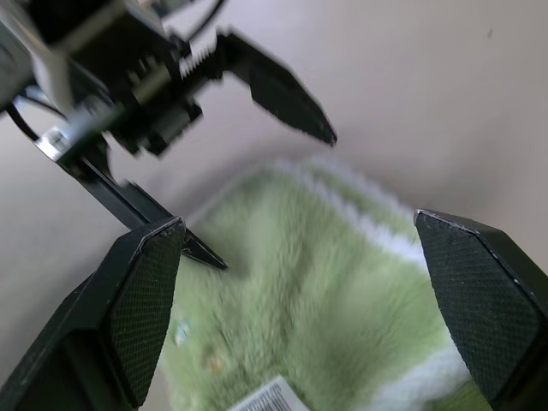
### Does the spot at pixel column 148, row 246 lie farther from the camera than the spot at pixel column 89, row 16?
No.

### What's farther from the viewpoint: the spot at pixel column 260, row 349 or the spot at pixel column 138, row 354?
spot at pixel column 260, row 349

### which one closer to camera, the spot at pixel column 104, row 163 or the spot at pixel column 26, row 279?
spot at pixel column 104, row 163

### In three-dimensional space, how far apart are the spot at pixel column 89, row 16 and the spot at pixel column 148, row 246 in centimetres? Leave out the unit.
9.8

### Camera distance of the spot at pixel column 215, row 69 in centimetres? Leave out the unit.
16.0

